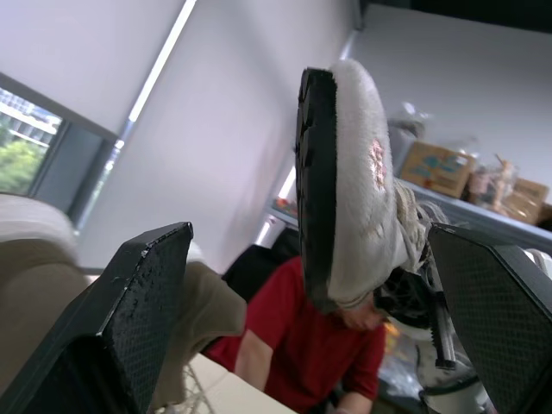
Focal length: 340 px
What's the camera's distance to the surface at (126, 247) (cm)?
The surface at (126, 247) is at a depth of 7.6 cm.
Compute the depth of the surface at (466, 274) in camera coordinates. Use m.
Measured from the camera, the surface at (466, 274) is 0.084 m away.
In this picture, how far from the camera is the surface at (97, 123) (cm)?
From where the picture was taken, the surface at (97, 123) is about 96.0 cm away.
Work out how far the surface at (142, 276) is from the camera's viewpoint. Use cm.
The surface at (142, 276) sits 7.0 cm from the camera.
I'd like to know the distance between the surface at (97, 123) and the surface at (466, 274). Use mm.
Taking depth into account, the surface at (97, 123) and the surface at (466, 274) are 1073 mm apart.
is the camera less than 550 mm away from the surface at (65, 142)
no
